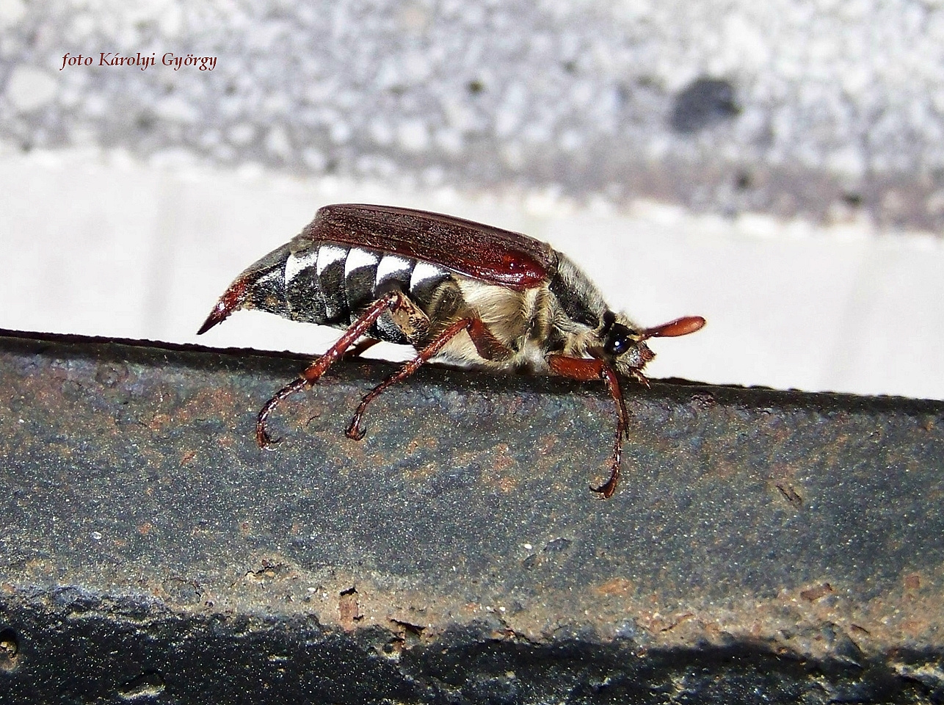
the cockchafer beetle @ (x=443, y=302) longest dimension (millimeters) = 28
